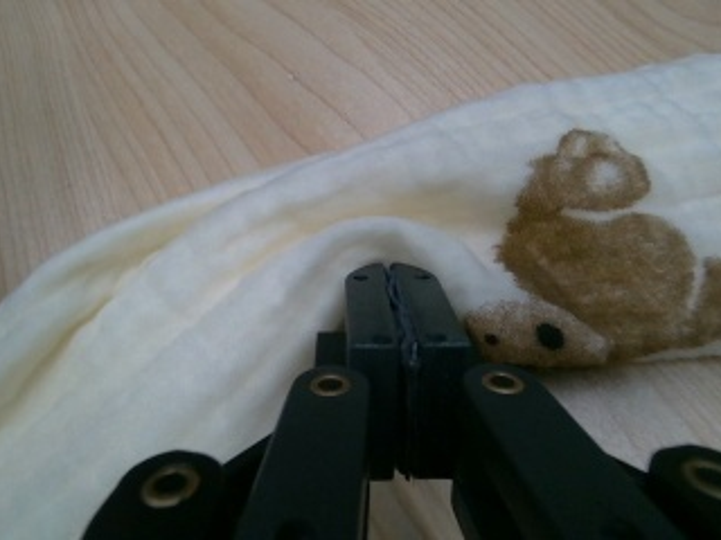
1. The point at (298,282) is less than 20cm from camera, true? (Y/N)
Y
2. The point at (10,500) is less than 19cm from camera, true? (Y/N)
Y
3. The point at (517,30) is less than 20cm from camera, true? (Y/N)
Y
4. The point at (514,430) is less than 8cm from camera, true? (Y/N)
Y
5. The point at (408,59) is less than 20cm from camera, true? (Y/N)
Y
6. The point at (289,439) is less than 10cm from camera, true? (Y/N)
Y
